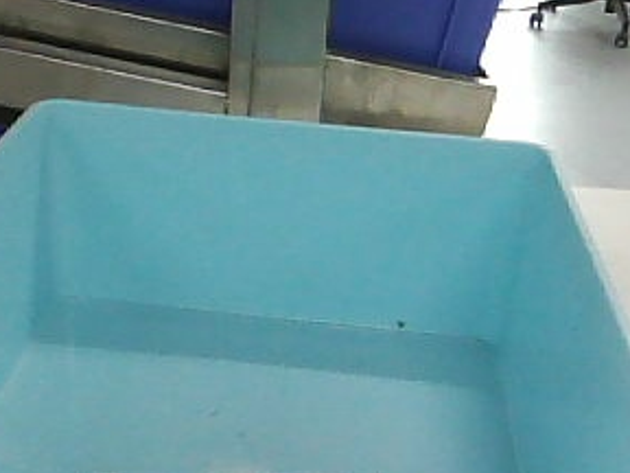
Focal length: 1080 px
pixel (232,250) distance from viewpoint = 21 inches
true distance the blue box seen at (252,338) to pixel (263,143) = 4 inches
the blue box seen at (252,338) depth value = 20 inches
